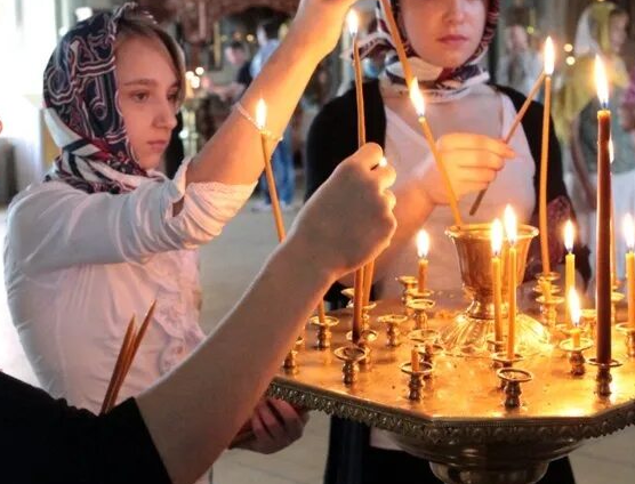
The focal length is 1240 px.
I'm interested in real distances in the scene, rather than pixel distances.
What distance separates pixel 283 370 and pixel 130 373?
498 millimetres

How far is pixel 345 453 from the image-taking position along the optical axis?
240 cm

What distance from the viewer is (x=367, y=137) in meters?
2.43

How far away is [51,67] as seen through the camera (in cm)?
223

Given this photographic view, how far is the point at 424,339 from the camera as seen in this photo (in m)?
1.83

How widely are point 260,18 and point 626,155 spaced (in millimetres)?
10130

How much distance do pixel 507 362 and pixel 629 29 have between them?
20.2 metres

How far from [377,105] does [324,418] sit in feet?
11.4

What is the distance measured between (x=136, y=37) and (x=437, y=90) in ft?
2.09

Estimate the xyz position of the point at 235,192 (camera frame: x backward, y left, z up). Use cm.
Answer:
(-199, 13, 8)

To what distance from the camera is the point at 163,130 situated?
7.36 feet

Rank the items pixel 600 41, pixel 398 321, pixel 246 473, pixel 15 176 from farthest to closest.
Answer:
pixel 15 176
pixel 600 41
pixel 246 473
pixel 398 321

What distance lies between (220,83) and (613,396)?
13758 millimetres

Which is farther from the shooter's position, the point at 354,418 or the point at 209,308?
the point at 209,308

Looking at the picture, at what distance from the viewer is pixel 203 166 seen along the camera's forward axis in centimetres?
202

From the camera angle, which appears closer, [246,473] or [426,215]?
[426,215]

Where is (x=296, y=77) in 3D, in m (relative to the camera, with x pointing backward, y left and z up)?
(-2.02, 0.03, 0.27)

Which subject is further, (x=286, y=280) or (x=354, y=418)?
(x=354, y=418)

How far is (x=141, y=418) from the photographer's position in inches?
48.0

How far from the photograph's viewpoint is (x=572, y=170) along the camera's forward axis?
6.23 m

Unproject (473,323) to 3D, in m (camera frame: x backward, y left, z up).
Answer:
(-1.86, -0.23, -0.12)

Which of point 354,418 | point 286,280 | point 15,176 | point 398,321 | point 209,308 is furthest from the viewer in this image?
point 15,176

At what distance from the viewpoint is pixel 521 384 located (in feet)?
5.21
